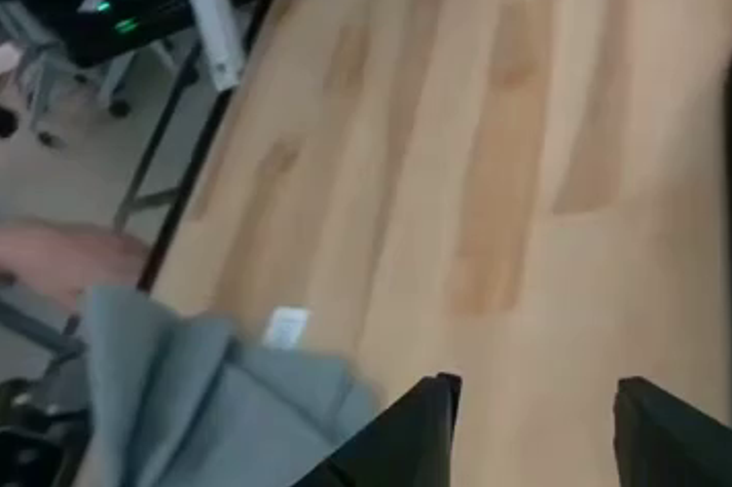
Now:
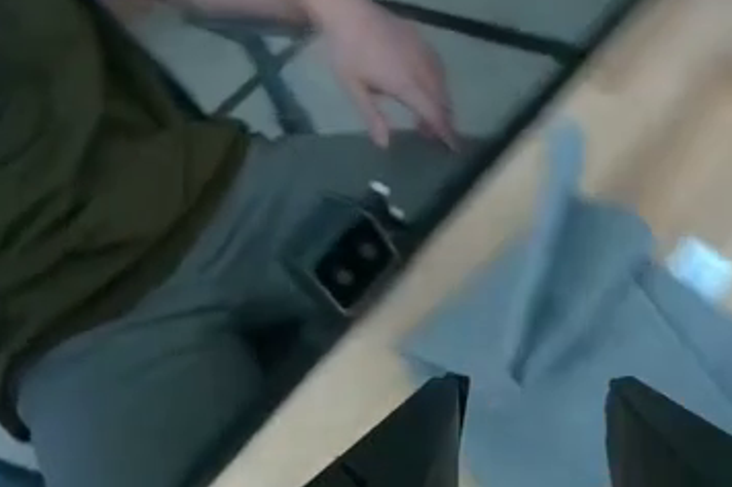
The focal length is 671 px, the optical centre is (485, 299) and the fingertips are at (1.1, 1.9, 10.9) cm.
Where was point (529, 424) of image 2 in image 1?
out of view
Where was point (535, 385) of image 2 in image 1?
out of view
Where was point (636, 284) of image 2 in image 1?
[229, 364]
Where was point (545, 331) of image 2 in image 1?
[155, 448]
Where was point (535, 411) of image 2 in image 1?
out of view
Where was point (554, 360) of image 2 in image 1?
[162, 469]
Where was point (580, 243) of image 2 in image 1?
[174, 361]
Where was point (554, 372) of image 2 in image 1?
[180, 475]
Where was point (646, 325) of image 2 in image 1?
[247, 393]
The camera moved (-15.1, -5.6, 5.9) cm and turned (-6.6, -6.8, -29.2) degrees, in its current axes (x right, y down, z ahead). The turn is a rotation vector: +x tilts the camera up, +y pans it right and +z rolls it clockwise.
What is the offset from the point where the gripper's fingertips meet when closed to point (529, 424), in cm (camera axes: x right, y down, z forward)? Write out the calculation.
Match in image 1: out of view, so can't triangulate
Depth by eye ≈ 28.4 cm
Right of the camera = (x − centre x) × depth ÷ focal length = (529 − 485) × 28.4 ÷ 671 = 1.9 cm
Down from the camera = (y − centre y) × depth ÷ focal length = (424 − 299) × 28.4 ÷ 671 = 5.3 cm
Offset = (right, down, depth) − fingertips = (1.9, 5.3, 28.4) − (1.1, 1.9, 10.9) = (0.8, 3.4, 17.5) cm
Between the fingers? no
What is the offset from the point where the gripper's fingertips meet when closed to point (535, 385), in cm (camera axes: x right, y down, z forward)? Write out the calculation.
Match in image 1: out of view, so can't triangulate
Depth by eye ≈ 29.3 cm
Right of the camera = (x − centre x) × depth ÷ focal length = (535 − 485) × 29.3 ÷ 671 = 2.2 cm
Down from the camera = (y − centre y) × depth ÷ focal length = (385 − 299) × 29.3 ÷ 671 = 3.8 cm
Offset = (right, down, depth) − fingertips = (2.2, 3.8, 29.3) − (1.1, 1.9, 10.9) = (1.1, 1.9, 18.4) cm
Between the fingers? no
